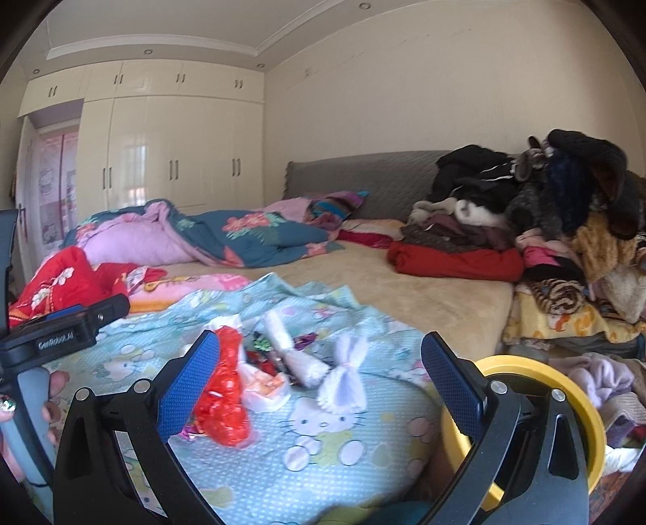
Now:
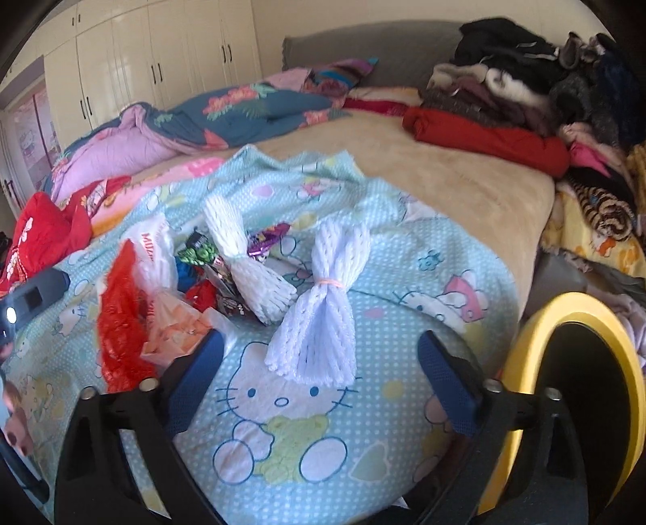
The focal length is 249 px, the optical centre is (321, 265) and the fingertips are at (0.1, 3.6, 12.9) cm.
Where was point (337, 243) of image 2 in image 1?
[349, 344]
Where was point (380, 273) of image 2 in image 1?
[373, 362]
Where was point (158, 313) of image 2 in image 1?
[241, 374]
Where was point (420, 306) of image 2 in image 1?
[398, 375]
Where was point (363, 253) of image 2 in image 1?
[364, 351]
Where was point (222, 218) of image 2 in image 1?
[278, 325]
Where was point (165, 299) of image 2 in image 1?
[246, 367]
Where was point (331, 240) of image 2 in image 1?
[345, 342]
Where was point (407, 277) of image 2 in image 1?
[389, 363]
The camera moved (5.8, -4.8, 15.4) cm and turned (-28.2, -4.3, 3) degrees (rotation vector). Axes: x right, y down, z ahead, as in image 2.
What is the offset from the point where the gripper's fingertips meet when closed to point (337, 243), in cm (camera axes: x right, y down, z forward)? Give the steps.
Same point in image 1: (349, 344)
Lens distortion: small
With the camera's turn undone = (349, 344) rotated by (28.2, 4.3, -3) degrees = (368, 217)
Parallax in x = 368 - 337 = 31 px
Pixels from centre = 368 - 321 = 47 px
Depth = (focal length * move right - pixels from centre * move ahead) / parallax = (249 * 5.8 - 47 * 15.4) / 31 = (1444.2 - 723.8) / 31 = 720.4 / 31 = 23.2 cm
Right of the camera = (x - centre x) * depth / focal length = (337 - 321) * 23.2 / 249 = 1.5 cm
Down from the camera = (y - centre y) * depth / focal length = (243 - 265) * 23.2 / 249 = -2.0 cm
From the fingertips = (right, down, depth) - fingertips = (1.5, -2.0, 23.2) - (0.1, 3.6, 12.9) = (1.4, -5.6, 10.3) cm
Between the fingers? no
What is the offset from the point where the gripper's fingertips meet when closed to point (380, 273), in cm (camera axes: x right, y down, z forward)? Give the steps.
Same point in image 1: (373, 362)
Lens distortion: too large to triangulate
Depth ≈ 22.4 cm
Right of the camera = (x - centre x) * depth / focal length = (380 - 321) * 22.4 / 249 = 5.3 cm
Down from the camera = (y - centre y) * depth / focal length = (273 - 265) * 22.4 / 249 = 0.7 cm
From the fingertips = (right, down, depth) - fingertips = (5.3, 0.7, 22.4) - (0.1, 3.6, 12.9) = (5.2, -2.9, 9.5) cm
Between the fingers? no
